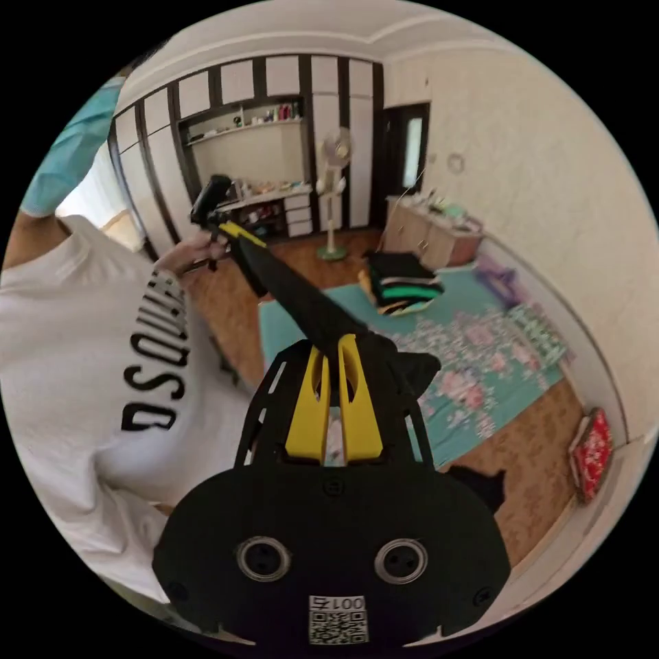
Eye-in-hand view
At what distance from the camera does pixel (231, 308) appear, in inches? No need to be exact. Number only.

83

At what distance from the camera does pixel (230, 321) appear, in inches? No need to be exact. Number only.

77

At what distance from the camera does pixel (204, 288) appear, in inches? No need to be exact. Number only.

97

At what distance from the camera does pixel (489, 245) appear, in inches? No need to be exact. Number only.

56

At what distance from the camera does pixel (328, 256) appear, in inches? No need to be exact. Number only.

106

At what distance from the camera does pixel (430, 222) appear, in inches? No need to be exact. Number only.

65

